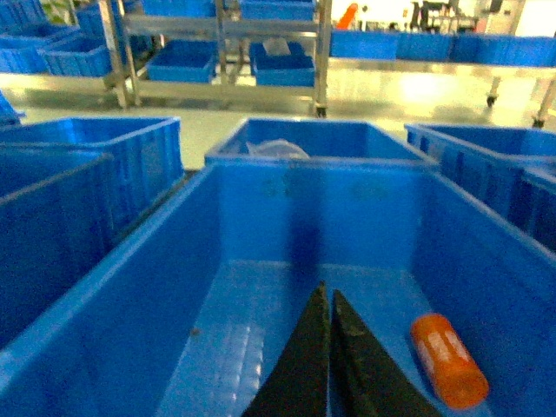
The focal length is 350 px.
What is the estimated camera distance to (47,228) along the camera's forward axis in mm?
390

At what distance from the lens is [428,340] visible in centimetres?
34.5

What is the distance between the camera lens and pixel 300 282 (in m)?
0.494

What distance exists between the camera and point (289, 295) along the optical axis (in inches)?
18.38

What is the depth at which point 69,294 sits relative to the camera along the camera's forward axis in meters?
0.194

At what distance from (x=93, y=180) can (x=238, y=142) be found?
323 millimetres

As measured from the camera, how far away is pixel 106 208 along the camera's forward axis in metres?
0.514

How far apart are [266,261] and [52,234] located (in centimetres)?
27.9

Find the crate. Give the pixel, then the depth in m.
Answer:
[148, 261], 0.267 m

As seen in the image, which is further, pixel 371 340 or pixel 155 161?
pixel 155 161

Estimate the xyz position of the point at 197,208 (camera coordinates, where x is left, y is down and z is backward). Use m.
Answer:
(0.099, -0.008, -0.397)

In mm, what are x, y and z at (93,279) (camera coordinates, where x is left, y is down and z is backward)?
(114, 38, -208)

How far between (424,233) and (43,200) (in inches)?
18.65

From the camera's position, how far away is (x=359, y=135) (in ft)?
3.049

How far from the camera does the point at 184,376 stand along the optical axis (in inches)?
13.24

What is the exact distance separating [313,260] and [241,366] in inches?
8.56

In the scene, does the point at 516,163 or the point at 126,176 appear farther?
the point at 126,176

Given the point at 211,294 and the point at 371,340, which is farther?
the point at 211,294
